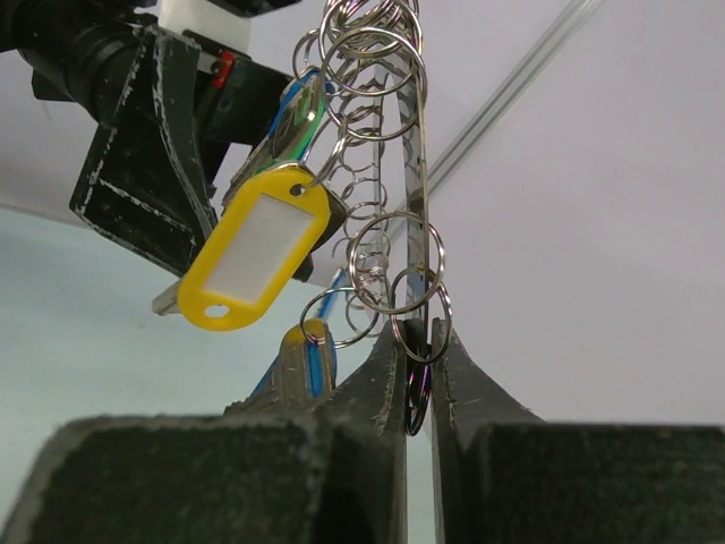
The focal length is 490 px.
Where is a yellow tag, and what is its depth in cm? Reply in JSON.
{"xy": [273, 221], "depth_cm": 11.9}
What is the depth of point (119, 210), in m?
0.23
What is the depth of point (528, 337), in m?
0.78
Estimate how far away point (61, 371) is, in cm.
51.4
